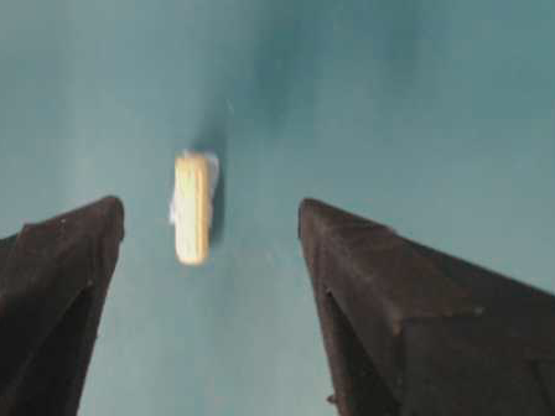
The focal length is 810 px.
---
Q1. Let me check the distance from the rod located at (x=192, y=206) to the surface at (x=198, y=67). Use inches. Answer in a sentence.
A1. The distance of the rod located at (x=192, y=206) from the surface at (x=198, y=67) is about 1.4 inches.

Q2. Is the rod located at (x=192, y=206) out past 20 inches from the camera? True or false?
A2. False.

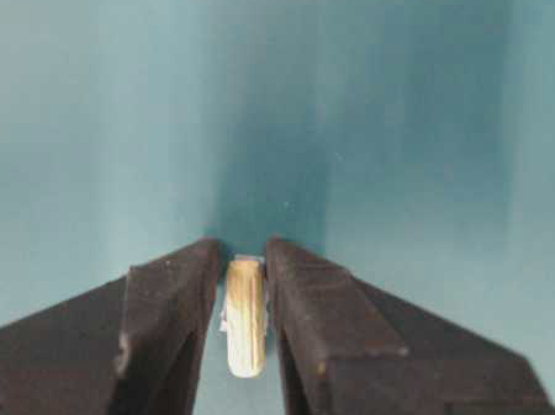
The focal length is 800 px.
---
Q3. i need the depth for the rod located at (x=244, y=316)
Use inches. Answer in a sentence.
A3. The range from the camera to the rod located at (x=244, y=316) is 7.1 inches.

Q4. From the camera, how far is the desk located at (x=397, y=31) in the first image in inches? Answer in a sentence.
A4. The desk located at (x=397, y=31) in the first image sits 8.0 inches from the camera.

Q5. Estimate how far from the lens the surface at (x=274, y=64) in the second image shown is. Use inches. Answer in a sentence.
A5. The surface at (x=274, y=64) in the second image shown is at a depth of 7.0 inches.

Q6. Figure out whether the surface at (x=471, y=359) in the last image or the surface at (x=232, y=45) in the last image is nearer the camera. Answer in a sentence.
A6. Depth-wise, of the surface at (x=232, y=45) in the last image and the surface at (x=471, y=359) in the last image, the nearer is the surface at (x=471, y=359) in the last image.

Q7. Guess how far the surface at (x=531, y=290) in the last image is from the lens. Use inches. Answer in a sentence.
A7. The surface at (x=531, y=290) in the last image sits 7.3 inches from the camera.

